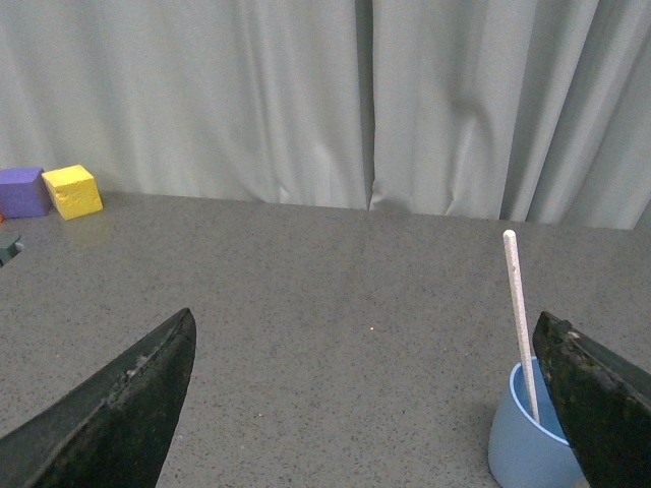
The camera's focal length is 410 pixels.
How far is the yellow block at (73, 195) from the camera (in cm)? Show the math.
True span ≈ 8.2 cm
Edges: (65, 167), (80, 215)
Span in pixels = √((80 - 65)² + (215 - 167)²) = 50 px
Distance from the camera = focal length · true span / span in pixels = 410 · 8.2 / 50 = 67.2 cm
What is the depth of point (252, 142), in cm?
66.4
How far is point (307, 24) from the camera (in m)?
0.564
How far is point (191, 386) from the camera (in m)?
0.391
